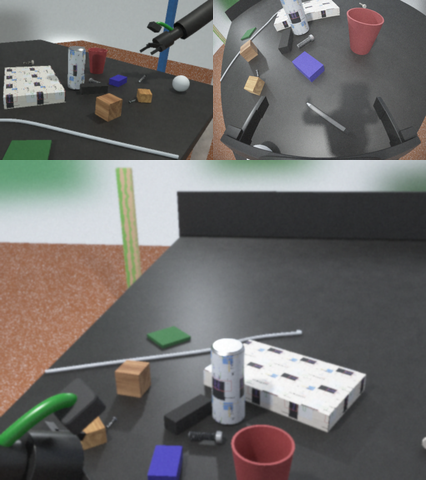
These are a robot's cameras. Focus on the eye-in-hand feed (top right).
1. If I'm looking through this camera, how far away is the pen @ column 328, row 118? Roughly is fine.
17 cm
2. Work out how far the can @ column 296, row 16 is from the camera's viewpoint. Roughly is fine.
23 cm
3. From the camera, how far is the cup @ column 363, row 31? Roughly is fine.
16 cm
4. Give the depth of the bolt @ column 306, row 41 relative to the camera. Roughly is fine.
26 cm
